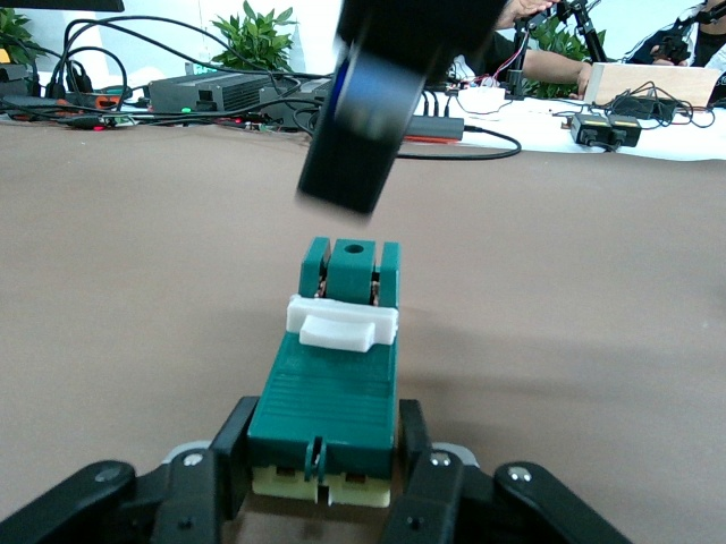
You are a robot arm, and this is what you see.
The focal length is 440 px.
How far off is the load switch @ (332, 391) from the spot at pixel (703, 173) in inches?
around 22.5 inches
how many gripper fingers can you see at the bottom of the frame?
Two
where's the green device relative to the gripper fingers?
Between the two fingers
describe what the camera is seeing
A black gripper holds a green plastic device with a white slider above a brown tabletop, with a blurry dark object overhead and cables, electronics, plants and people's arms in the background.
